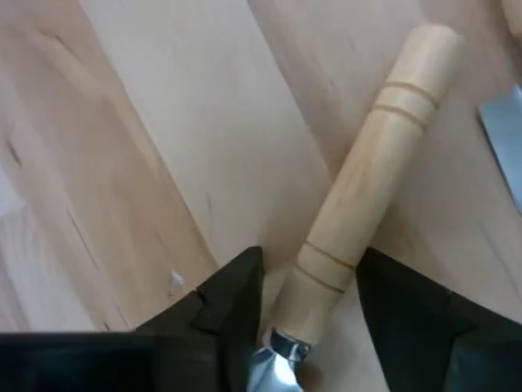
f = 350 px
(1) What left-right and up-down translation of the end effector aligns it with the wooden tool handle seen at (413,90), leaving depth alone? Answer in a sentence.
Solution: You point straight at the wooden tool handle seen at (413,90) after moving 2 cm to the right and 5 cm up.
